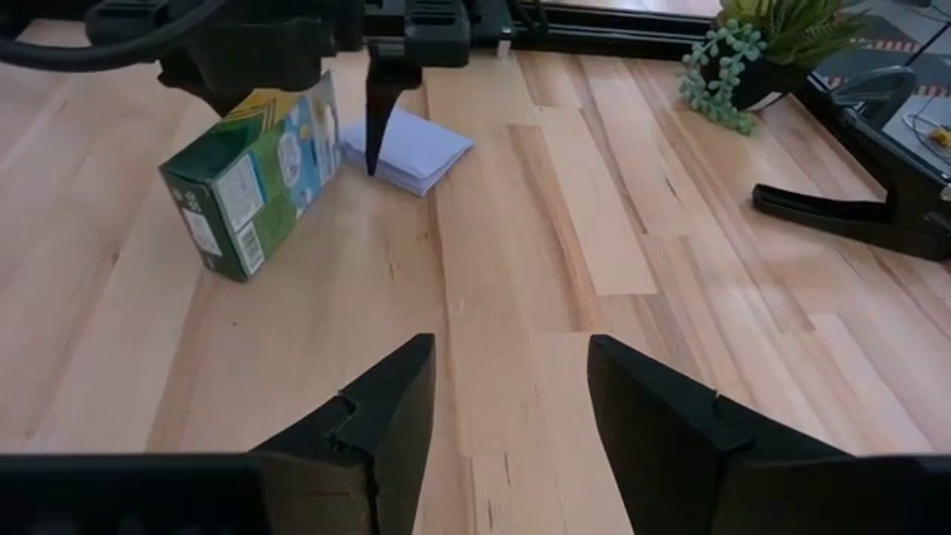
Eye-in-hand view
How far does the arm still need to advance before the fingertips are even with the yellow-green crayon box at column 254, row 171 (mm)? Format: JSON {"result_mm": 149}
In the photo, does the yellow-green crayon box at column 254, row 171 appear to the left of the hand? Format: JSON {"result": true}
